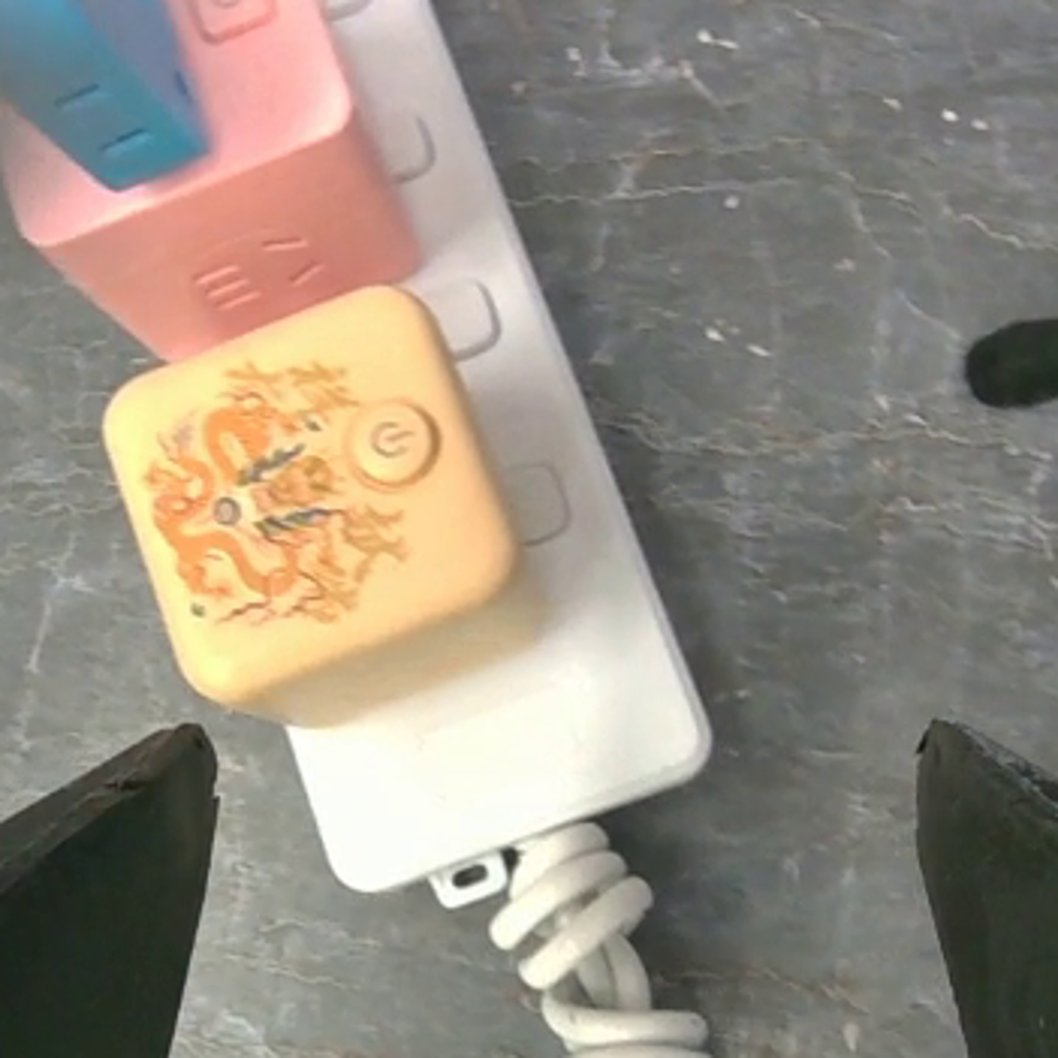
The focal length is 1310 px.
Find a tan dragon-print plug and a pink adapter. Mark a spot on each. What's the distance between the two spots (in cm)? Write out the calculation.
Tan dragon-print plug: at (314, 535), depth ≈ 20.1 cm
Pink adapter: at (191, 179), depth ≈ 21.0 cm
Difference across the image ≈ 6.2 cm
Depth difference = 21.0 - 20.1 = 0.9 cm
Straight-line distance = √(difference across the image² + depth difference²) = √(6.2² + 0.9²) = 6.3 cm
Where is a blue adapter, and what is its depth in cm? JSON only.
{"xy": [43, 16], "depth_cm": 16.2}
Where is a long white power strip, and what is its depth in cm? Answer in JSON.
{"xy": [604, 700], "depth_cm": 25.3}
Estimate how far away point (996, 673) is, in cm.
28.2
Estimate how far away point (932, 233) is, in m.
0.30
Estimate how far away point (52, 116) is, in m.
0.18
